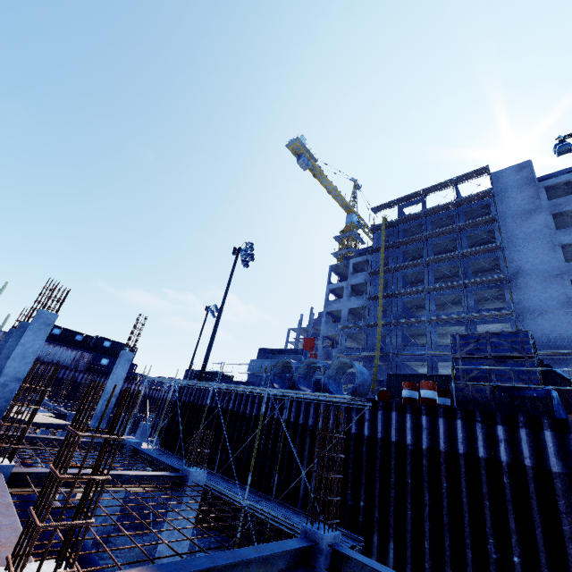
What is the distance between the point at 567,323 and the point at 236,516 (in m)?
31.6

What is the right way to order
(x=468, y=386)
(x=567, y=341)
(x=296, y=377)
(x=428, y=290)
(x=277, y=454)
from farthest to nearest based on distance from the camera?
1. (x=428, y=290)
2. (x=567, y=341)
3. (x=296, y=377)
4. (x=277, y=454)
5. (x=468, y=386)

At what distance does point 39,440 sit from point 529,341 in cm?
1708

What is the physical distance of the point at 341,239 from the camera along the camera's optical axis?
218 ft

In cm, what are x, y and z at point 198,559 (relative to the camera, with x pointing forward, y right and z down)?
(413, -126, 395)

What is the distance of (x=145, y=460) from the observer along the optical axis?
34.3 ft

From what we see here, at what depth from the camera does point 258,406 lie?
46.9 feet

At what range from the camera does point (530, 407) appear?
27.9 feet

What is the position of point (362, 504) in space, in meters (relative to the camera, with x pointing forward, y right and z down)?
(9.35, 2.50, 7.15)

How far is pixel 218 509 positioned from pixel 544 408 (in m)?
13.3

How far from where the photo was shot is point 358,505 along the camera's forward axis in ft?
31.1

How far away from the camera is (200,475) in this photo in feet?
29.7

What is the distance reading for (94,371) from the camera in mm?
38500

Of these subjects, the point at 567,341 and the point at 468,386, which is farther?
the point at 567,341

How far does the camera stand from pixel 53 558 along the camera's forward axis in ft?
12.4

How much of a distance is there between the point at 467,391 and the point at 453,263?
3047cm

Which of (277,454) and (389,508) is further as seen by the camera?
(277,454)

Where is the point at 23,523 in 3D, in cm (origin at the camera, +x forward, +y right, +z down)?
(896, -822, 743)

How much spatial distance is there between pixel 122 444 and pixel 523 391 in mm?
15023

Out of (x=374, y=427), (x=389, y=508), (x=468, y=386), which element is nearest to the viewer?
(x=389, y=508)

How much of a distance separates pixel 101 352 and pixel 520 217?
5709 cm

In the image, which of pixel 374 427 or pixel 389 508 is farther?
pixel 374 427

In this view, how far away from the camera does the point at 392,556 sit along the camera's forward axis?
27.1 ft
